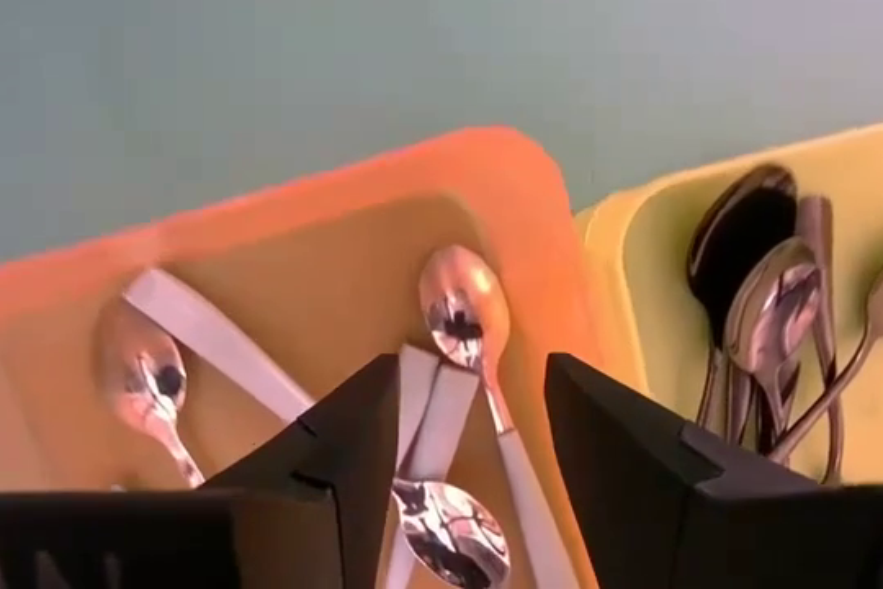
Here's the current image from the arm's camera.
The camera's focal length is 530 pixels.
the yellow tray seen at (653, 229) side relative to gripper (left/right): Right.
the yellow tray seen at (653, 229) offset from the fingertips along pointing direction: 4 in.
